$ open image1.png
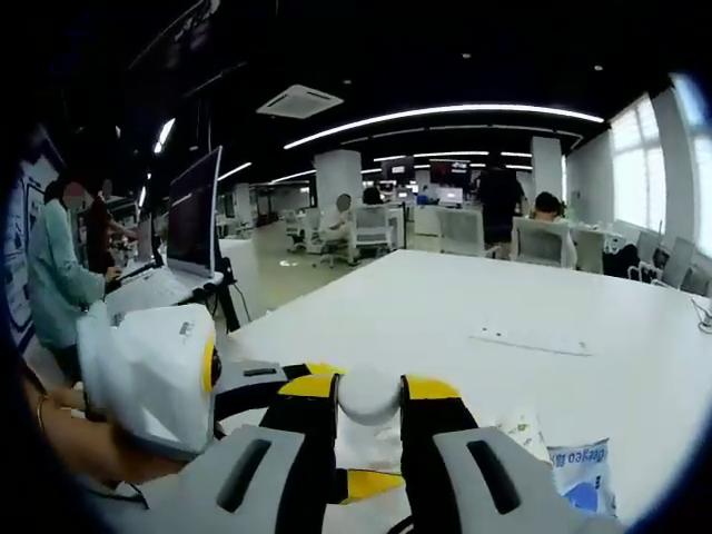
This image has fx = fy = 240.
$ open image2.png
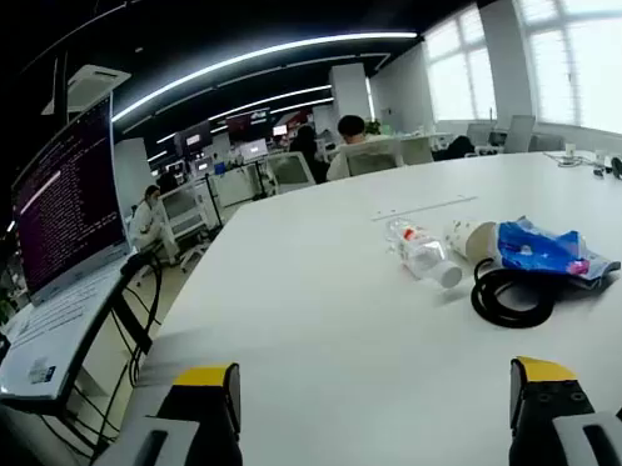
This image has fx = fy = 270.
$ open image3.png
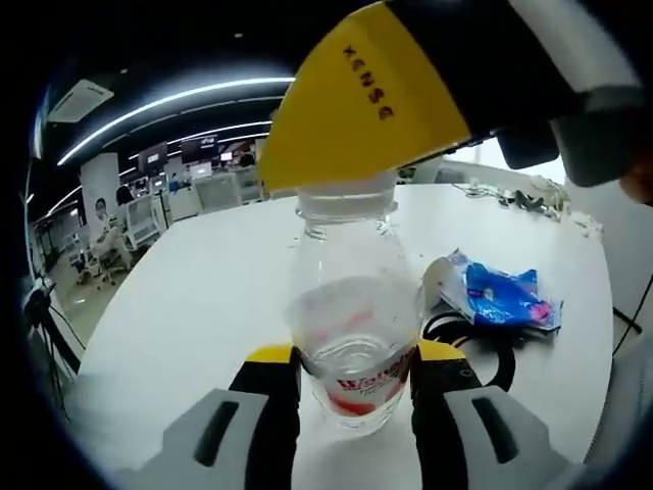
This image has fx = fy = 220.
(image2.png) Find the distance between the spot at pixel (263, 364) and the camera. Depth: 27.7 cm.
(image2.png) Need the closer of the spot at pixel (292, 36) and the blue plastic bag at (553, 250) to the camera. The blue plastic bag at (553, 250) is nearer the lens.
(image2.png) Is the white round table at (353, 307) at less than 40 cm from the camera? yes
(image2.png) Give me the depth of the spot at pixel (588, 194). Depth: 44.3 cm.
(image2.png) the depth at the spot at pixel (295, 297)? It's 38.8 cm away.
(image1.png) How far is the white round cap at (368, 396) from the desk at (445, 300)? The distance is about 51.4 cm.
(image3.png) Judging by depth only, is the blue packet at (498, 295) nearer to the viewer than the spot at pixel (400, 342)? no
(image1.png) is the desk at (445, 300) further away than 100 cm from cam no
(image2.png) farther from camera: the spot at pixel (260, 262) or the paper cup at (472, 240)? My answer is the spot at pixel (260, 262).
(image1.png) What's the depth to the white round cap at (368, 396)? Somewhere near 9.7 cm.
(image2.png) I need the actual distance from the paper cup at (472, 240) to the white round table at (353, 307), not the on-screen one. Just about 18.8 cm.
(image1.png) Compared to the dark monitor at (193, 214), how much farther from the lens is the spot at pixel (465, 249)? 150.8 cm.
